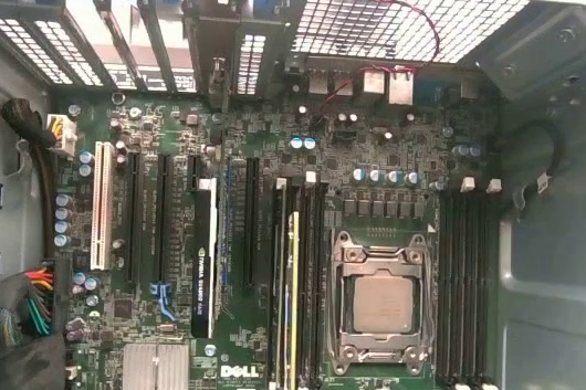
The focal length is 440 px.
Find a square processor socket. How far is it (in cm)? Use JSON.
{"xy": [382, 307], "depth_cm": 31.1}
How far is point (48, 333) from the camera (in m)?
0.277
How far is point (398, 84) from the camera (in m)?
0.294
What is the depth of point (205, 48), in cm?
23.2
